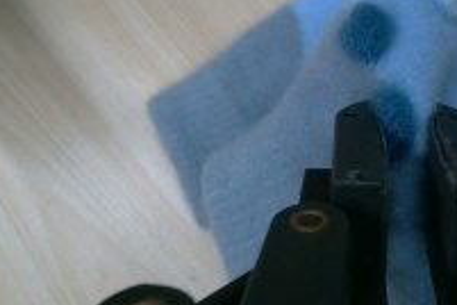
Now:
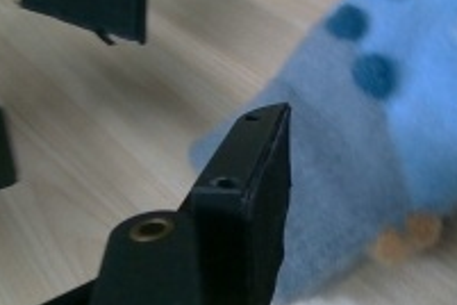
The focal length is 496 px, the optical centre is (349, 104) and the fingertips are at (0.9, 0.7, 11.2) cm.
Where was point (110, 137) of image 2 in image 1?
[26, 28]
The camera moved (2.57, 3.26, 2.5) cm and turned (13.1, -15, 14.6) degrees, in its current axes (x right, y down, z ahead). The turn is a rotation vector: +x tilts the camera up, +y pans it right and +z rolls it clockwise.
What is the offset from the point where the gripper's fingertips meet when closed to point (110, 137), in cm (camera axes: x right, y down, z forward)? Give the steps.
Same point in image 1: (26, 28)
Lens distortion: small
With the camera's turn undone = (26, 28) rotated by (-13.1, 15, -14.6) degrees = (191, 203)
Parallax in x = 191 - 110 = 81 px
Pixels from centre = 191 - 349 = -158 px
Depth = (focal length · move right - pixels from centre · move ahead) / parallax = (496 · 2.57 - (-158) · 2.5) / 81 = (1274.72 - (-395)) / 81 = 1669.72 / 81 = 20.6 cm
Right of the camera = (x - centre x) · depth / focal length = (110 - 349) · 20.6 / 496 = -9.9 cm
Down from the camera = (y - centre y) · depth / focal length = (137 - 104) · 20.6 / 496 = 1.4 cm
From the fingertips = (right, down, depth) - fingertips = (-9.9, 1.4, 20.6) - (0.9, 0.7, 11.2) = (-10.8, 0.7, 9.4) cm
Would closing now pinch that exact spot? no
